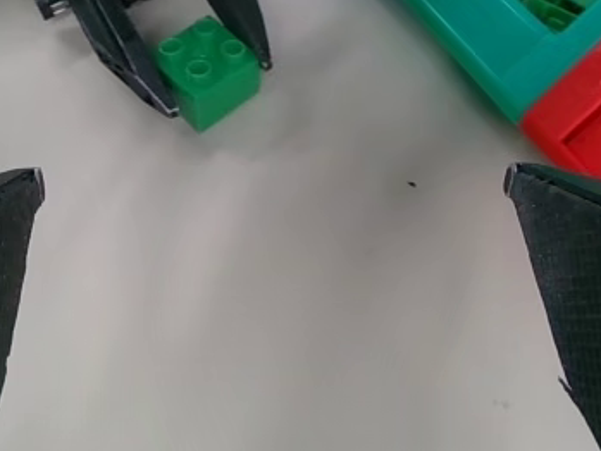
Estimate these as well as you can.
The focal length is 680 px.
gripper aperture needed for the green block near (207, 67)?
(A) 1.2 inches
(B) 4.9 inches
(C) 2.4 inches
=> A
